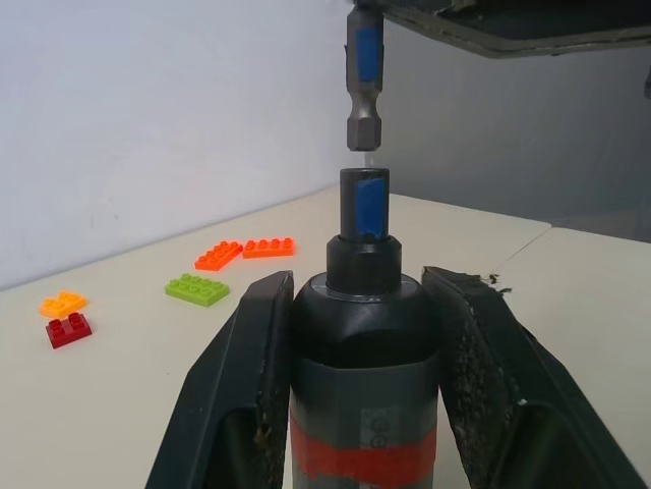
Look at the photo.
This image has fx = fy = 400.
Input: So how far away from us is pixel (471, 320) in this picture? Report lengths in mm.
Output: 72mm.
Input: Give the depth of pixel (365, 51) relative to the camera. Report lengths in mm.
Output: 83mm.
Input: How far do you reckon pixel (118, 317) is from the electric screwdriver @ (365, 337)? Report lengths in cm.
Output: 38.8cm.
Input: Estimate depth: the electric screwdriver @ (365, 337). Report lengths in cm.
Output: 7.7cm.
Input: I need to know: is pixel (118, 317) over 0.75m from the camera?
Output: No.
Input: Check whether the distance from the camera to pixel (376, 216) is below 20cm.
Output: Yes.
